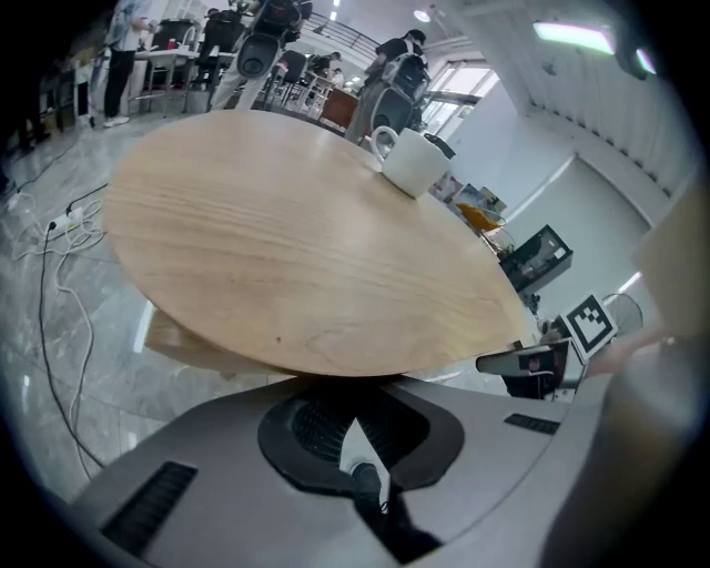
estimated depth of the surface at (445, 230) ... 10.9 inches
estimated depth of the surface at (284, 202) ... 3.7 inches
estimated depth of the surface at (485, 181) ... 92.6 inches
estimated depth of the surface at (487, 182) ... 91.2 inches
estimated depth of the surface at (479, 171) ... 95.7 inches
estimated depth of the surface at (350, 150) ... 11.1 inches
